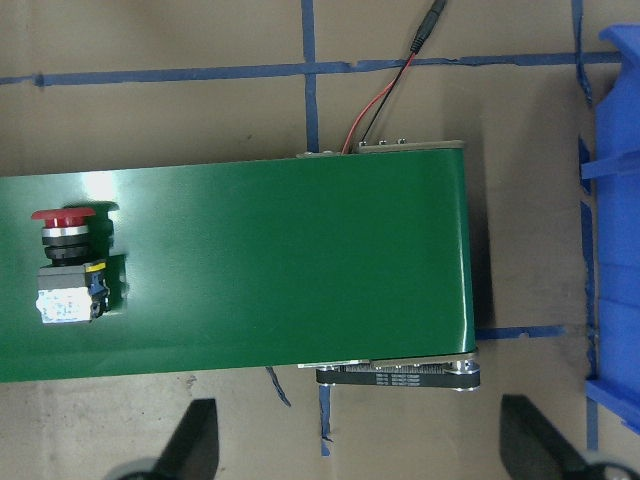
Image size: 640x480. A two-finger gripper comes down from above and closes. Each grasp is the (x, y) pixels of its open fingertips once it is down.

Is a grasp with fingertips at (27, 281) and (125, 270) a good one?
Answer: Yes

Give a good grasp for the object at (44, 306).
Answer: [[31, 271], [116, 258]]

